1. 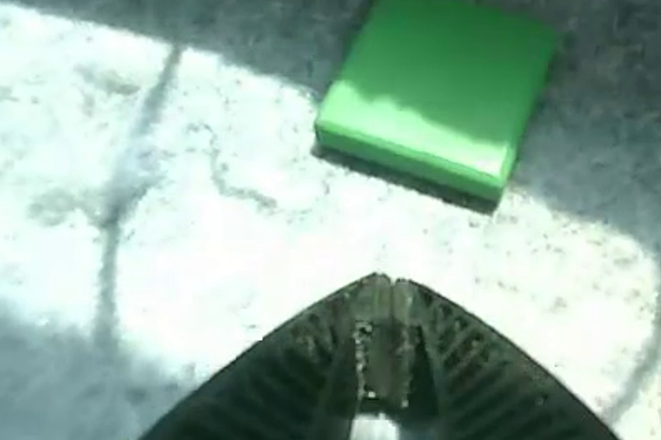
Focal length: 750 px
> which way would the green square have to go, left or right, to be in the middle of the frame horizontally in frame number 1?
left
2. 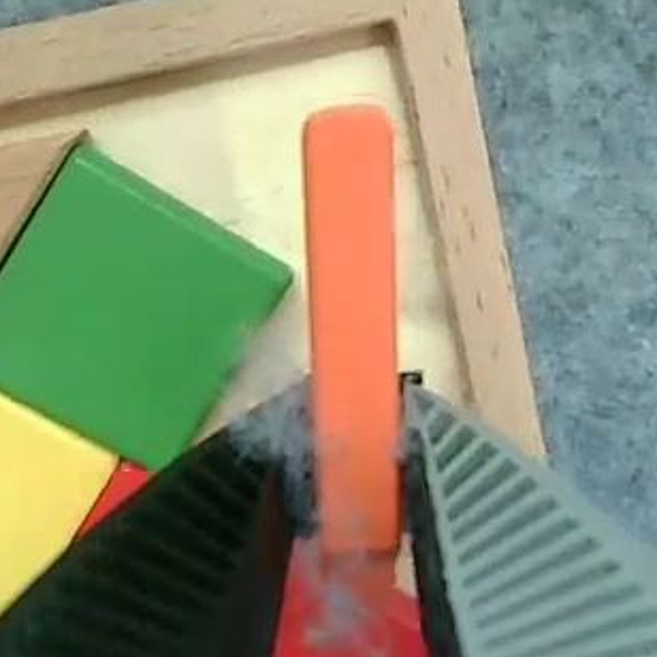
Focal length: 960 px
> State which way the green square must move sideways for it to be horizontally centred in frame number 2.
right
